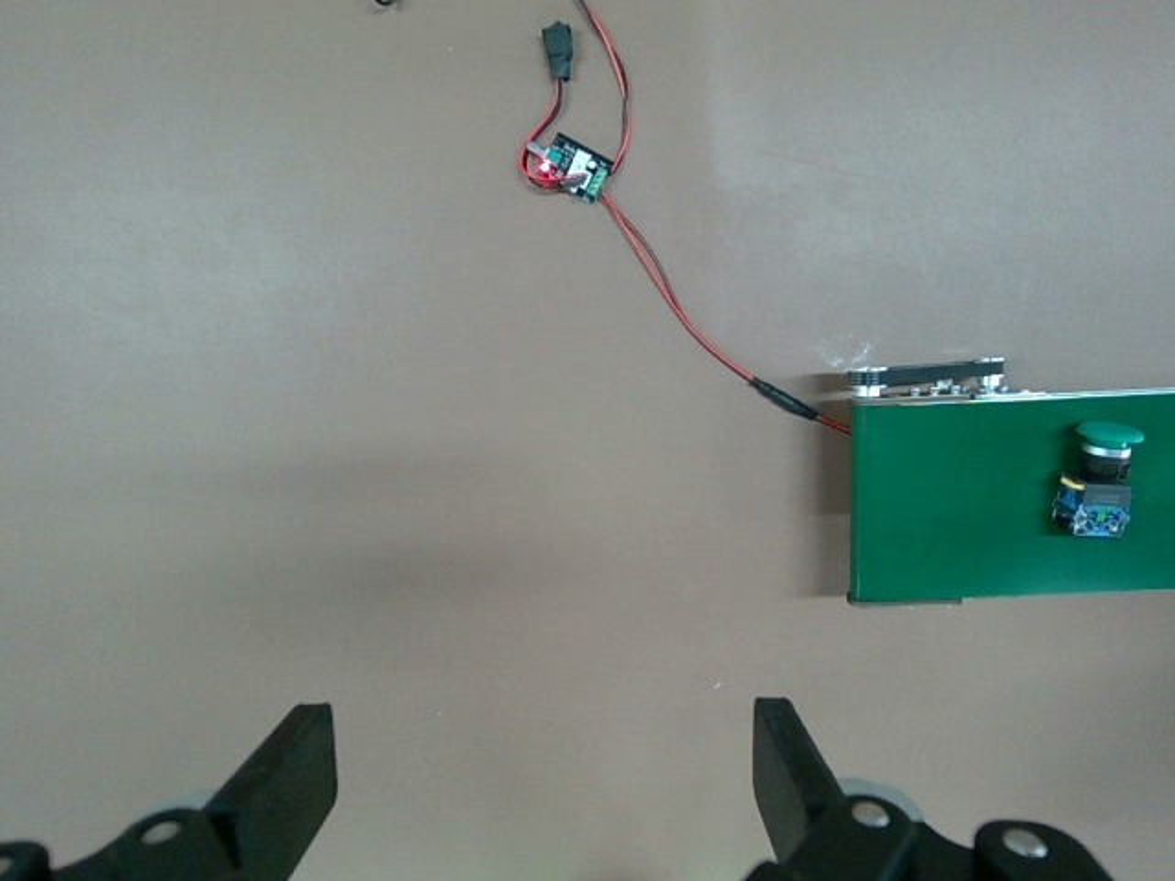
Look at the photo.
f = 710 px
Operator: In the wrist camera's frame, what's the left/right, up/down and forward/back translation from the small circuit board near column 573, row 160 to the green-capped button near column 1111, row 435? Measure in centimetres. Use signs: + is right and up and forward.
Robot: [37.2, -21.1, -5.6]
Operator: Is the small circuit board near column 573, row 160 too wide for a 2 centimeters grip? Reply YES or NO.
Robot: YES.
